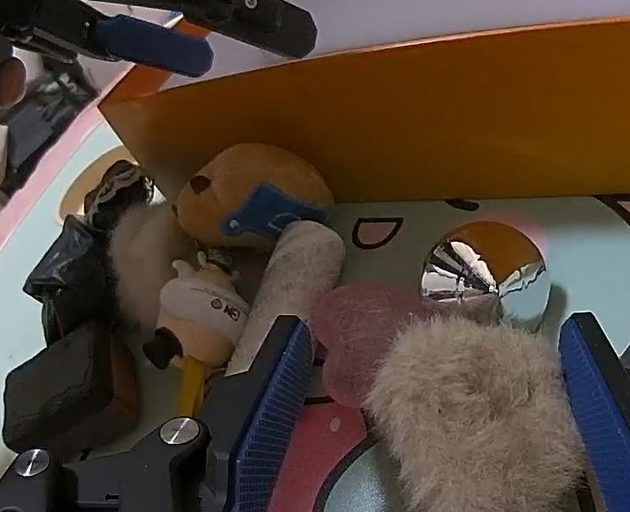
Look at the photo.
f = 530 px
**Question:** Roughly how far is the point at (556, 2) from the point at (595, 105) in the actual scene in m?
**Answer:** About 0.106 m

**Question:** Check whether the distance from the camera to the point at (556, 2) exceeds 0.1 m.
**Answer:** Yes

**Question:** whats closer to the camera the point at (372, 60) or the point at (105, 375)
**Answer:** The point at (372, 60)

